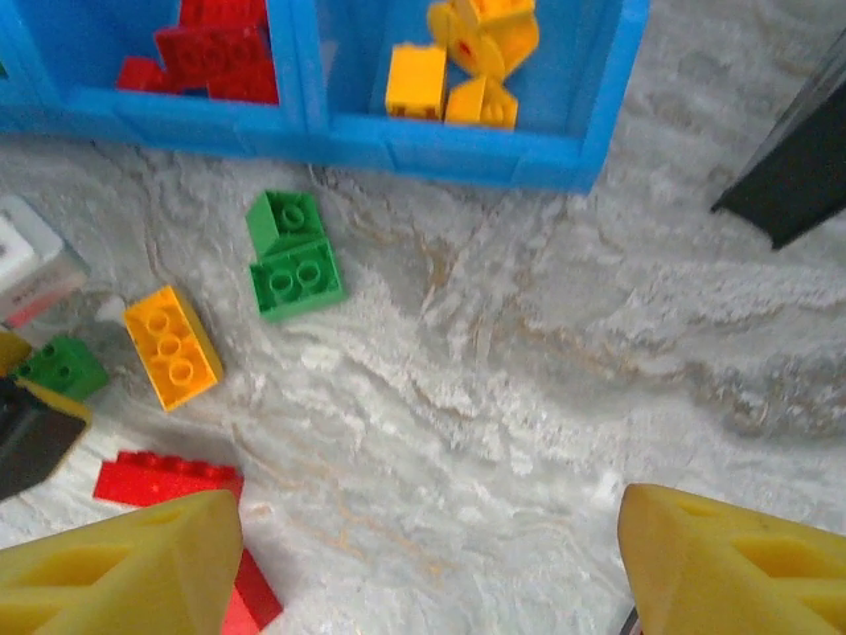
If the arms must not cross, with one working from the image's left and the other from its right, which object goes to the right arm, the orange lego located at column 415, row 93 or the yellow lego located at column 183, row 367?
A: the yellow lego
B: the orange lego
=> B
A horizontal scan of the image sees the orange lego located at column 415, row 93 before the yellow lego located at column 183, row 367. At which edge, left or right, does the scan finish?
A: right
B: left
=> B
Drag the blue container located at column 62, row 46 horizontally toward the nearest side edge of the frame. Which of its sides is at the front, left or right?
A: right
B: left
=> B
